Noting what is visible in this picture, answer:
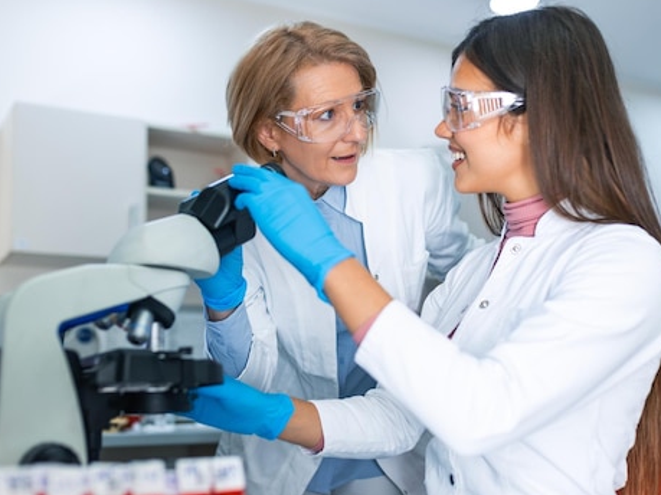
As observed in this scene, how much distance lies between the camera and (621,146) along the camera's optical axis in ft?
4.25

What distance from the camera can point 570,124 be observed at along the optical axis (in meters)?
1.28

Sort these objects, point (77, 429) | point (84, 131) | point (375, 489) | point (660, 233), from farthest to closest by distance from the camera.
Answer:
point (84, 131) > point (375, 489) > point (660, 233) > point (77, 429)

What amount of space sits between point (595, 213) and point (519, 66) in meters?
0.27

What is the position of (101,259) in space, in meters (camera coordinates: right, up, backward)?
(-0.93, -0.05, -3.24)

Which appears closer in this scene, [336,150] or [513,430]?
[513,430]

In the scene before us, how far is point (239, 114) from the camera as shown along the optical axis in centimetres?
186

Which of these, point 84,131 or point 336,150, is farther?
point 84,131

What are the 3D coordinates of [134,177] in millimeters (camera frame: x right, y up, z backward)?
(-809, 288, -3297)

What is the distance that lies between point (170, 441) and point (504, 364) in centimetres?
215

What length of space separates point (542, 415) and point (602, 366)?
115 millimetres

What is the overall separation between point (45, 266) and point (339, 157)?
2.02 metres

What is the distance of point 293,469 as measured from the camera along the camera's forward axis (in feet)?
5.61

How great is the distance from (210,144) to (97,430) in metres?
2.76

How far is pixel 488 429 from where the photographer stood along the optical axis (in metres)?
1.01

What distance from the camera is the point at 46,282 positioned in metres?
0.90

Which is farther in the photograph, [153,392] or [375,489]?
[375,489]

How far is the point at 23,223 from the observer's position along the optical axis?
3.04 meters

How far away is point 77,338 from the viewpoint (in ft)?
11.0

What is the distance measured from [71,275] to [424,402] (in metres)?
0.46

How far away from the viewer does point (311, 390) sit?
1849 mm

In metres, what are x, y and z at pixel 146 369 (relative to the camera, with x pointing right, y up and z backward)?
(-0.21, -0.14, -0.92)

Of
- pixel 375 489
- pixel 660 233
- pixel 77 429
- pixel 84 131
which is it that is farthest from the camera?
pixel 84 131
